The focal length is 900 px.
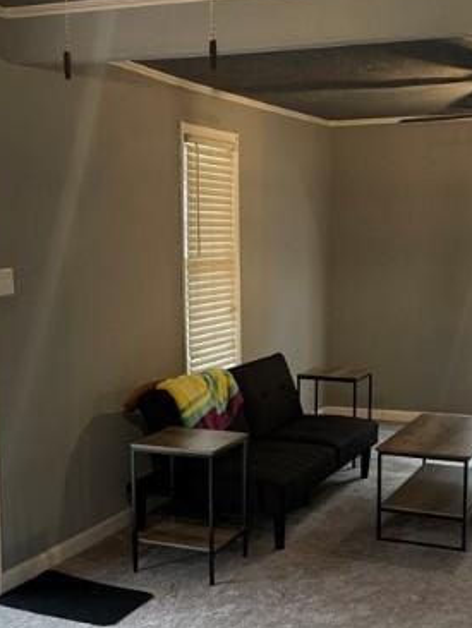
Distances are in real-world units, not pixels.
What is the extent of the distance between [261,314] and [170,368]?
139 centimetres

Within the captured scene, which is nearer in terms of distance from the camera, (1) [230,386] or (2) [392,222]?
(1) [230,386]

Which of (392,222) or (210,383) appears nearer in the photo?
(210,383)

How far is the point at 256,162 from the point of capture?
630cm

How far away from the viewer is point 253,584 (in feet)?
13.4

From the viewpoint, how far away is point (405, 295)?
746 centimetres

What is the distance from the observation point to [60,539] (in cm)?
438

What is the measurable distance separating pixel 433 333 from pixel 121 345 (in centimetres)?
340

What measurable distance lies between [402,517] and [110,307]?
6.61 ft

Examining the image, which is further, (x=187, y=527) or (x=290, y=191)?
(x=290, y=191)

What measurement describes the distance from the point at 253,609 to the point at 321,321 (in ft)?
13.3

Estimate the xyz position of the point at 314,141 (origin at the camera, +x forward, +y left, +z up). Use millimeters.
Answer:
(7273, -635, 1383)

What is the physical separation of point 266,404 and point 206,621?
6.51 feet

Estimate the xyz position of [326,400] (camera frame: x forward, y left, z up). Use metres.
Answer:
(7.74, -0.78, -0.75)

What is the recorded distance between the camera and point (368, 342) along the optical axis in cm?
761

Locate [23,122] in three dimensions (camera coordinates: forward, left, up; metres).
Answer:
(4.09, 0.96, 0.87)

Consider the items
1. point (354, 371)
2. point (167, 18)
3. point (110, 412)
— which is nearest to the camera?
point (167, 18)

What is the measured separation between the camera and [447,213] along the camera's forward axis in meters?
7.28

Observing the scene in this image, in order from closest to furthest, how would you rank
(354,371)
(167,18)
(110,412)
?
(167,18) → (110,412) → (354,371)

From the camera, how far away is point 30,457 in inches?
164

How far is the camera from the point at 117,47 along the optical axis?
12.5 ft

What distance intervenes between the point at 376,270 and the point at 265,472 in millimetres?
3374

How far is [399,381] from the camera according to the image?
24.6ft
